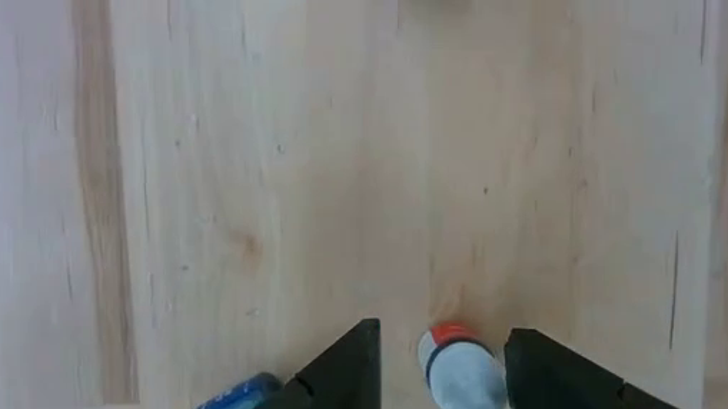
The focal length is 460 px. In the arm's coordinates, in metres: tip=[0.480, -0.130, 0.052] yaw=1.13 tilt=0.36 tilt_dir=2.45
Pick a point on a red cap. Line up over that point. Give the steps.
Red cap: pixel (459, 375)
Going straight down, the gripper lands at: (448, 340)
Offset right in the picture ~ 0.002 m
Offset up in the picture ~ -0.007 m
Picture right, in the arm's axes = (cos(yaw), sin(yaw)) = (cos(1.13), sin(1.13)) = (0.427, 0.904)
Picture up, in the arm's axes = (-sin(yaw), cos(yaw)) = (-0.904, 0.427)
Move = offset right * picture right + offset up * picture up = 0.002 * (0.427, 0.904) + (-0.007) * (-0.904, 0.427) = (0.007, -0.001) m
New position = tip + move = (0.480, -0.130) + (0.007, -0.001) = (0.487, -0.131) m
Distance to move = sqrt(0.007**2 + (-0.001)**2) = 0.007 m
Already lined up (within 0.02 m)? 0.007 < 0.02, so yes
